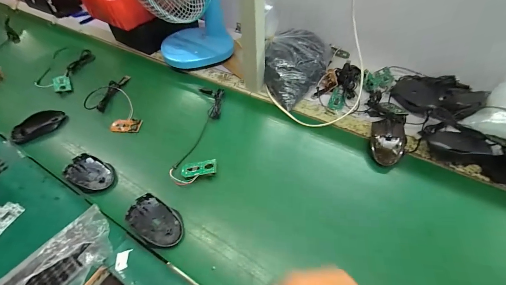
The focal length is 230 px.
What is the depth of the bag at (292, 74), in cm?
59.0
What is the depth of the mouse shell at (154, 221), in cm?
40.2
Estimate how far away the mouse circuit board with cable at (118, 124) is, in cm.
58.7
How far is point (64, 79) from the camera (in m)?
0.684
